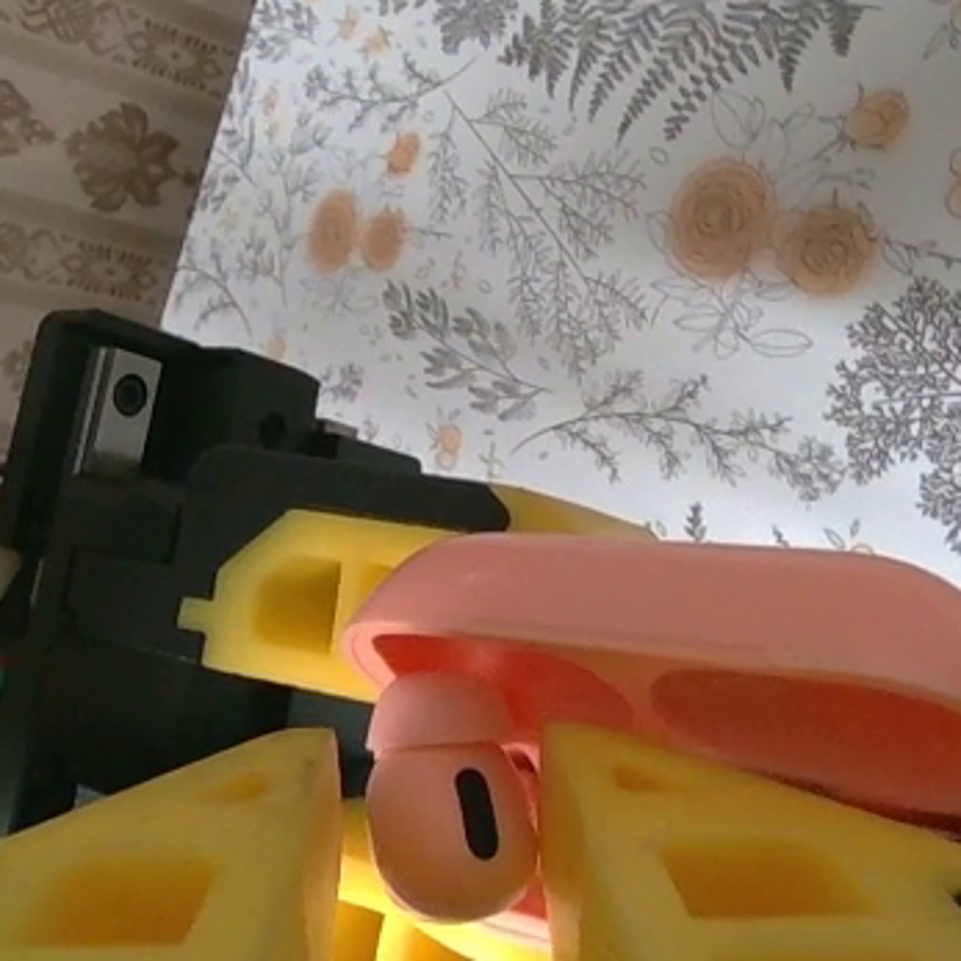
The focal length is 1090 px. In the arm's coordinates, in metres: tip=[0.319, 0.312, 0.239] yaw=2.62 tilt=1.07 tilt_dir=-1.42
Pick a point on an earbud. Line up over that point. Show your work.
Earbud: pixel (452, 832)
Spot straight below the gripper: (440, 774)
Offset right in the image ≈ 0.001 m
Offset up in the image ≈ -0.005 m
Image right, in the arm's axes = (cos(yaw), sin(yaw)) = (cos(2.62), sin(2.62)) = (-0.867, 0.498)
Image up, in the arm's axes = (-sin(yaw), cos(yaw)) = (-0.498, -0.867)
Move = offset right × image right + offset up × image up = 0.001 × (-0.867, 0.498) + (-0.005) × (-0.498, -0.867) = (0.002, 0.005) m
Goal = tip + move = (0.319, 0.312) + (0.002, 0.005) = (0.321, 0.317) m
Length of the move = √(0.002² + 0.005²) = 0.005 m
Lined up already (within 0.02 m)? 0.005 < 0.02, so yes
